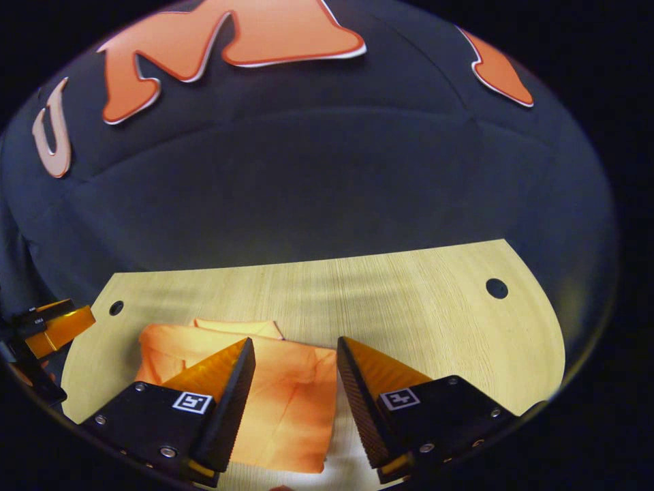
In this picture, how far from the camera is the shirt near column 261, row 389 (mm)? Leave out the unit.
217
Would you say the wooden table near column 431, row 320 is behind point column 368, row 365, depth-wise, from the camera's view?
Yes.
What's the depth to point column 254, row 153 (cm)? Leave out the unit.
25.5
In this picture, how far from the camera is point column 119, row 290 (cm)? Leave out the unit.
37.5
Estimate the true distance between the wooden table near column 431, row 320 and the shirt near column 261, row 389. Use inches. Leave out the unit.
10.5
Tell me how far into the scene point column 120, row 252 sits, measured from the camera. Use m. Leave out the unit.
0.372
